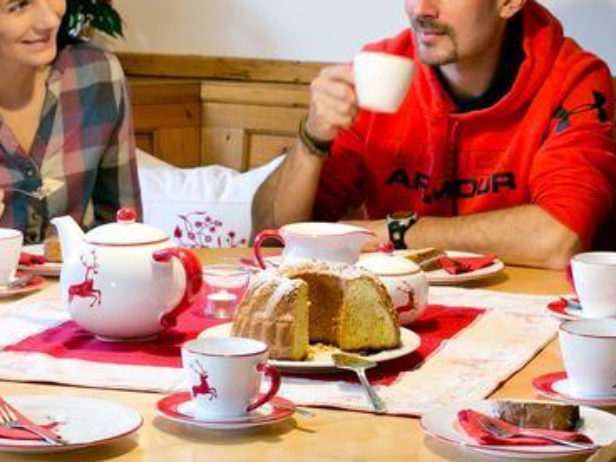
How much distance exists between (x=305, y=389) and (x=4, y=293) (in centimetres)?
60

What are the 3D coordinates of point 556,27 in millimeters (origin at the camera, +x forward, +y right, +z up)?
(3099, 463, 378)

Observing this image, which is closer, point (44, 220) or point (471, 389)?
point (471, 389)

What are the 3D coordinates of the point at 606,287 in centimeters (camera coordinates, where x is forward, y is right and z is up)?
(220, 39, -7)

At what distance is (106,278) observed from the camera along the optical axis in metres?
2.03

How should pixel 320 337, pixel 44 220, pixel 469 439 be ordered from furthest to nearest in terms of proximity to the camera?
1. pixel 44 220
2. pixel 320 337
3. pixel 469 439

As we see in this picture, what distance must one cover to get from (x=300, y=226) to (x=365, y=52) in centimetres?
38

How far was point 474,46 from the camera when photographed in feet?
9.95

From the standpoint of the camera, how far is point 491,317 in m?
2.27

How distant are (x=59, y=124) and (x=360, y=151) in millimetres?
566

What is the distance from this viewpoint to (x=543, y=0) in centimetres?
344

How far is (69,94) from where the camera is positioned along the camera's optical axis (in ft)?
9.58

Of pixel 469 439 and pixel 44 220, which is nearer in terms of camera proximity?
pixel 469 439

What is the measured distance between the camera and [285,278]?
1.99 metres

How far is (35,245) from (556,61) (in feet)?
3.28

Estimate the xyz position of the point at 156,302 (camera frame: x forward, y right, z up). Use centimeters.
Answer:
(205, -18, -9)

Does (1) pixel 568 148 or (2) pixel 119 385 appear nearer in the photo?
(2) pixel 119 385

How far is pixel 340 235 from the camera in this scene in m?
2.29

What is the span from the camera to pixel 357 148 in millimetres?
3098

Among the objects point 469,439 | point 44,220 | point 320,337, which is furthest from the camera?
point 44,220

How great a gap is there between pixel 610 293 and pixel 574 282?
0.05m

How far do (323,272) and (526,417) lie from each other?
359 millimetres

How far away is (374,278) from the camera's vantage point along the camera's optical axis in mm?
2048
